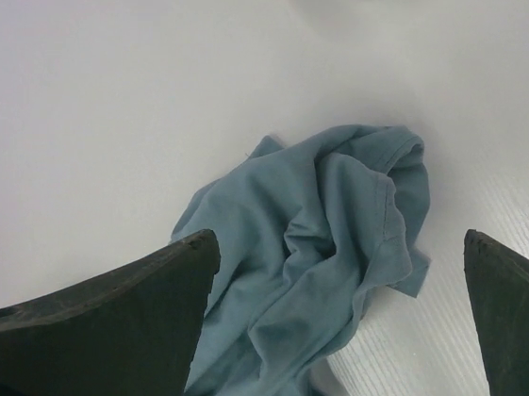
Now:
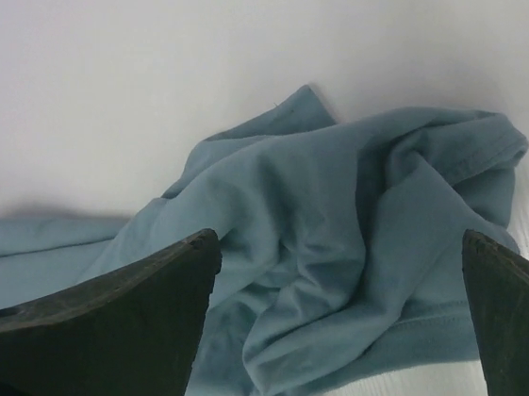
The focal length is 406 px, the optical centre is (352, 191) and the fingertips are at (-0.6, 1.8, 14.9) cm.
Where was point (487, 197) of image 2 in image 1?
[407, 184]
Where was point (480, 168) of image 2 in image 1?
[392, 159]
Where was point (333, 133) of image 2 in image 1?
[294, 148]
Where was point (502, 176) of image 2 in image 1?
[415, 171]
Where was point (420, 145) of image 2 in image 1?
[349, 152]
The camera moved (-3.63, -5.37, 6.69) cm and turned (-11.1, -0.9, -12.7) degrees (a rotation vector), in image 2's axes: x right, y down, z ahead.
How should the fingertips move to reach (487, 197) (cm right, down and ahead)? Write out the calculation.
In image 1: (407, 184)
Lens distortion: small
Without the rotation = (407, 184) rotated by (11.1, 0.9, 12.7) degrees = (424, 118)
Disparity in y = 118 - 197 = -79 px
Pixels from centre = 118 - 191 = -73 px
Depth = (focal length * move down - pixels from centre * move ahead) / disparity = (406 * (-5.37) - (-73) * 6.69) / (-79) = (-2180.22 - (-488.37)) / (-79) = -1691.85 / (-79) = 21.4 cm
Right of the camera = (x - centre x) * depth / focal length = (487 - 352) * 21.4 / 406 = 7.1 cm
Down from the camera = (y - centre y) * depth / focal length = (197 - 191) * 21.4 / 406 = 0.3 cm
From the fingertips = (right, down, depth) - fingertips = (7.1, 0.3, 21.4) - (-0.6, 1.8, 14.9) = (7.7, -1.5, 6.5) cm
Between the fingers? no
